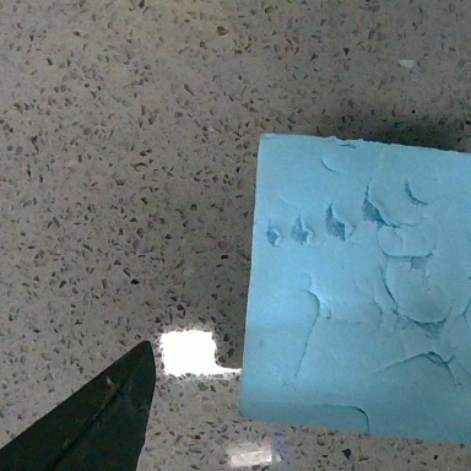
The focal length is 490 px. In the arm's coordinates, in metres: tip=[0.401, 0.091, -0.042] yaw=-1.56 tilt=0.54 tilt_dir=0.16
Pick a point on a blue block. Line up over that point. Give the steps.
Blue block: at (393, 250)
Where the gripper would land: (345, 354)
Gap right in the picture ≈ 0.009 m
Gap up in the picture ≈ 0.021 m
Picture right, in the arm's axes = (cos(yaw), sin(yaw)) = (cos(-1.56), sin(-1.56)) = (0.011, -1.000)
Picture up, in the arm's axes = (-sin(yaw), cos(yaw)) = (1.000, 0.011)
Move = gap right × picture right + gap up × picture up = 0.009 × (0.011, -1.000) + 0.021 × (1.000, 0.011) = (0.021, -0.009) m
Target = tip + move = (0.401, 0.091) + (0.021, -0.009) = (0.422, 0.082) m
Length of the move = √(0.021² + (-0.009)²) = 0.023 m
Lined up already (within 0.02 m)? 0.023 ≥ 0.02, so no
